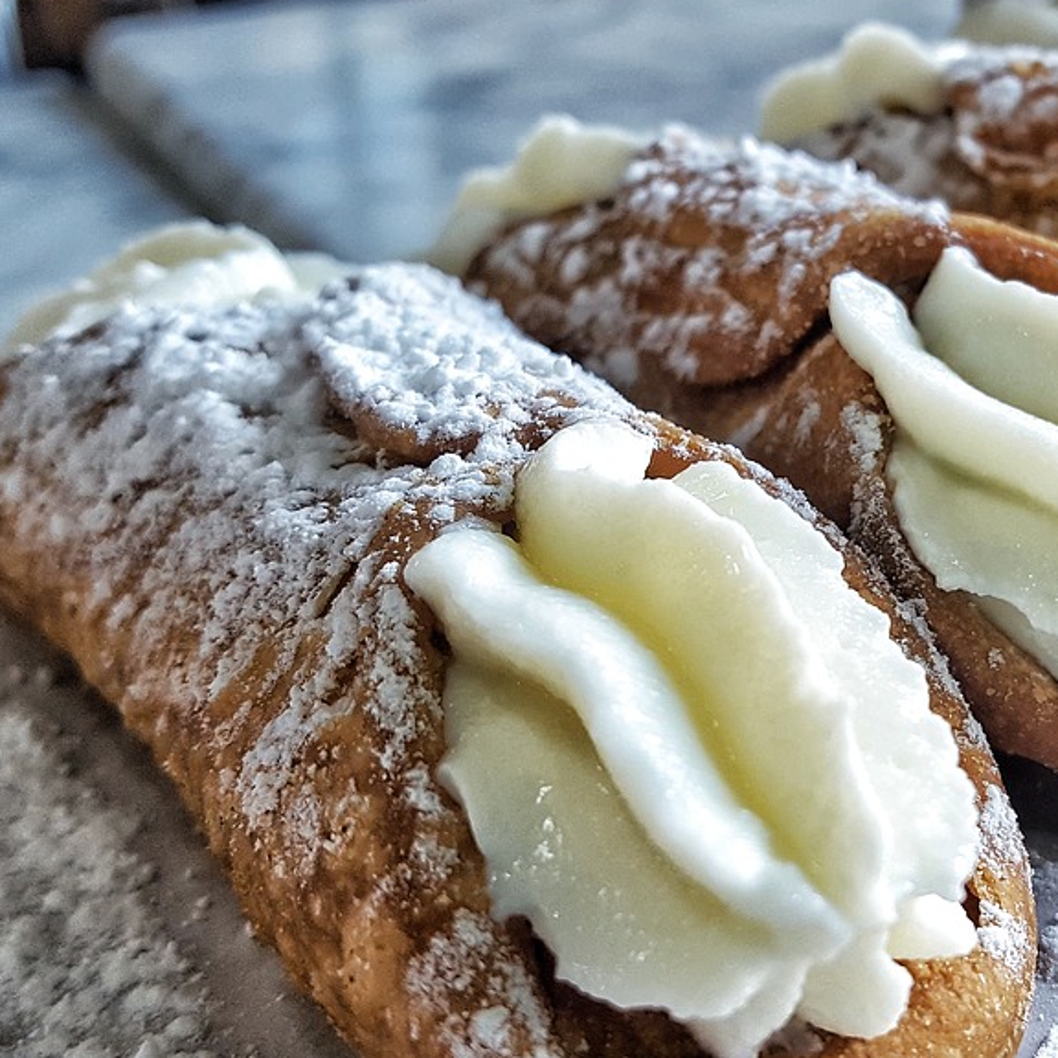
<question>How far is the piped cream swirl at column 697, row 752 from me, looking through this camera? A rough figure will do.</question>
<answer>The depth is 6 inches.</answer>
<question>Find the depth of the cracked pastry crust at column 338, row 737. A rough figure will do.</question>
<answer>About 6 inches from the camera.</answer>
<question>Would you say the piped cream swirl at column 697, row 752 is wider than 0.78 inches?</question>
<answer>yes</answer>
